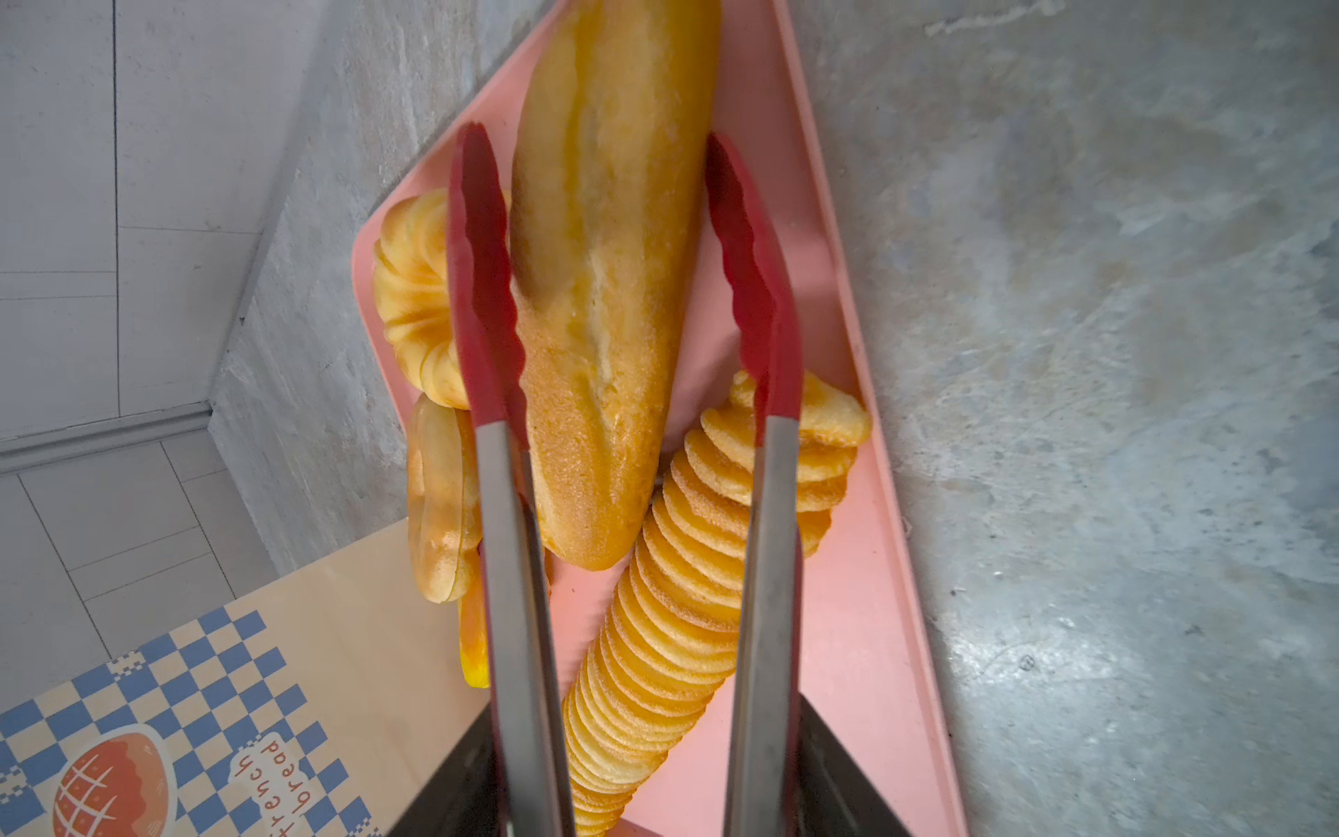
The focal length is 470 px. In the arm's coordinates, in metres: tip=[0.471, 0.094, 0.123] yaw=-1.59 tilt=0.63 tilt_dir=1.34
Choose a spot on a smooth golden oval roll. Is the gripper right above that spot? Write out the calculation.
Smooth golden oval roll: pixel (600, 289)
Going straight down, the gripper lands at: (651, 713)
Gap right in the image ~ -0.050 m
Gap up in the image ~ 0.074 m
Image right, in the arm's axes = (cos(yaw), sin(yaw)) = (cos(-1.59), sin(-1.59)) = (-0.019, -1.000)
Image up, in the arm's axes = (-sin(yaw), cos(yaw)) = (1.000, -0.019)
Move = gap right * image right + gap up * image up = -0.050 * (-0.019, -1.000) + 0.074 * (1.000, -0.019) = (0.075, 0.049) m
New position = tip + move = (0.471, 0.094) + (0.075, 0.049) = (0.546, 0.143) m
Length of the move = sqrt(0.075**2 + 0.049**2) = 0.090 m
Lined up (within 0.02 m)? 0.090 >= 0.02, so no
